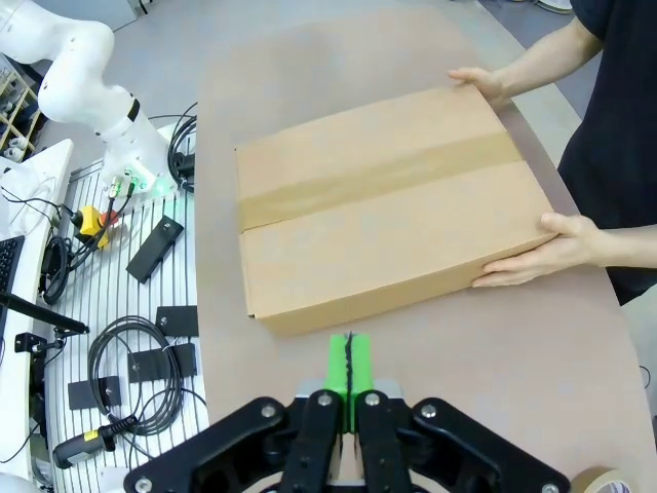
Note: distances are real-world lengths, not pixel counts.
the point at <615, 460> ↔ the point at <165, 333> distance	770 mm.
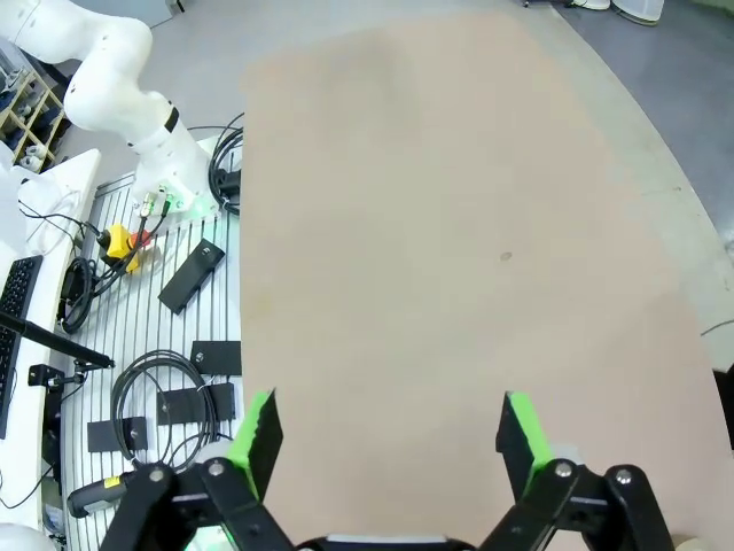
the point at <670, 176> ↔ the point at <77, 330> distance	2249 mm.
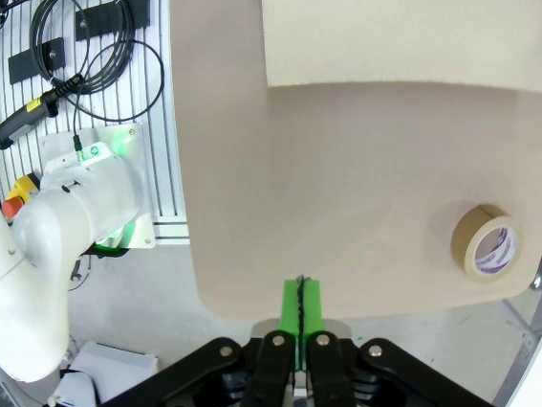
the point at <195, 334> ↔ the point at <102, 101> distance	1399 mm.
